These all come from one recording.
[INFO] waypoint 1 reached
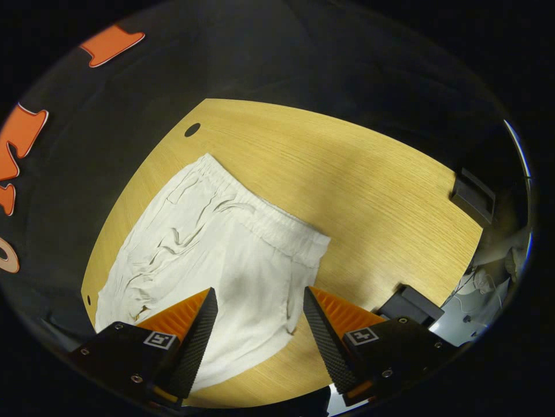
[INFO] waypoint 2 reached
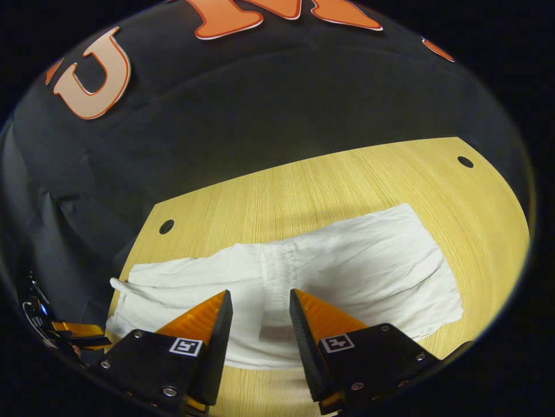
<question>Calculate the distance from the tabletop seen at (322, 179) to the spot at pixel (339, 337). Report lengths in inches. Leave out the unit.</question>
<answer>16</answer>
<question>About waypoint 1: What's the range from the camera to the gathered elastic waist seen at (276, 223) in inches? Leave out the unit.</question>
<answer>9</answer>
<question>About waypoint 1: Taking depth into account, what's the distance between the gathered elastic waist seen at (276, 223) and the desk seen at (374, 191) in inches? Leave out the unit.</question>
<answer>5</answer>
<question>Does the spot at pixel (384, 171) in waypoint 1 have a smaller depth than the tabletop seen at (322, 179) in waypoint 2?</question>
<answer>yes</answer>
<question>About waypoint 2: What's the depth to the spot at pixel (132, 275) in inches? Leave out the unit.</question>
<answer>13</answer>
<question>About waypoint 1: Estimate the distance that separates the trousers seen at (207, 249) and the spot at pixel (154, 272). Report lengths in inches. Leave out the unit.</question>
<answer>5</answer>
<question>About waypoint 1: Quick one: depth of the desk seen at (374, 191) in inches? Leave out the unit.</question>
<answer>8</answer>
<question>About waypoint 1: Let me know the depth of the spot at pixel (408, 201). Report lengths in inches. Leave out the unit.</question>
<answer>8</answer>
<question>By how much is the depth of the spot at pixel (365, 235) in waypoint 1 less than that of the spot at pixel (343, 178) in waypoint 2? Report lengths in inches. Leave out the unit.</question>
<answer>9</answer>
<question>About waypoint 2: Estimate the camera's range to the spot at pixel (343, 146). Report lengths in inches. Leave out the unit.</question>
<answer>18</answer>
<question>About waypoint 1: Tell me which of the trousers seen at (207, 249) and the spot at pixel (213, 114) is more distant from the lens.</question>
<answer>spot at pixel (213, 114)</answer>
